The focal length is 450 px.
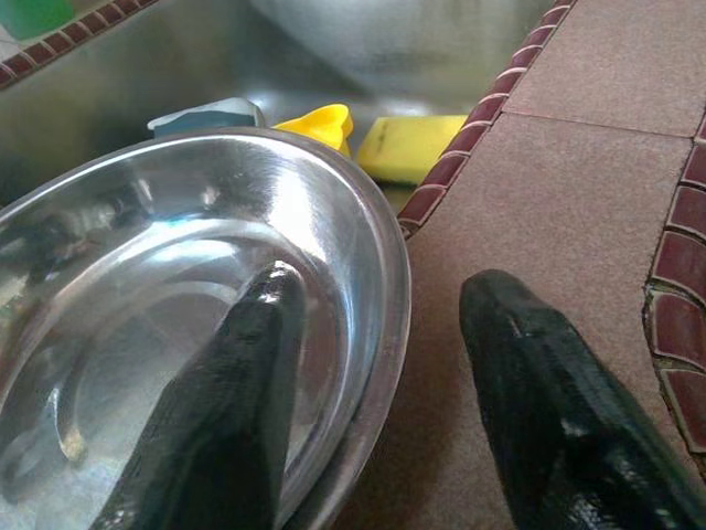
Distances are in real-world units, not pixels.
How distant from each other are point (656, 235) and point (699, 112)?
5.9 centimetres

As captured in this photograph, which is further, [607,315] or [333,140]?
[333,140]

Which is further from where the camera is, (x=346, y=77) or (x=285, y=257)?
(x=346, y=77)

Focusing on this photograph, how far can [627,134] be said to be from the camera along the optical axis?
147 millimetres

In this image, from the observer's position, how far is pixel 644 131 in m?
0.146

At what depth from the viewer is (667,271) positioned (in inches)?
4.38

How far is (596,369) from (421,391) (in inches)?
1.83

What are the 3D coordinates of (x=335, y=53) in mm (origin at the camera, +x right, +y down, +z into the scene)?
(-15, -196, 425)

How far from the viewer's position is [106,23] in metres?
0.410

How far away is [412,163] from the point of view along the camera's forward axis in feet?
1.225

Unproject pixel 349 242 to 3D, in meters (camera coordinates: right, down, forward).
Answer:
(-0.001, -0.005, 0.136)

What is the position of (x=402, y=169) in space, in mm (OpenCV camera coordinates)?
(43, -76, 376)

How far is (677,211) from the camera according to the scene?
123mm

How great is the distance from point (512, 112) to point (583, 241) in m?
0.070

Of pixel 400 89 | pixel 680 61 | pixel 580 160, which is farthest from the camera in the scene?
pixel 400 89

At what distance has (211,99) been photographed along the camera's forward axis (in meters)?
0.487

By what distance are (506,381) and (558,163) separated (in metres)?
0.095

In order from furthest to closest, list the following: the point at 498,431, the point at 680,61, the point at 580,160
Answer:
the point at 680,61, the point at 580,160, the point at 498,431

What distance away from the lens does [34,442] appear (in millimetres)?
141

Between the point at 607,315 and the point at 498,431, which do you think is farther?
the point at 607,315

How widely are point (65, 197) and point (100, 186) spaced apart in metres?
0.014

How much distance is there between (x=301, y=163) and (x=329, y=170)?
14 millimetres

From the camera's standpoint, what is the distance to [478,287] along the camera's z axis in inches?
3.94
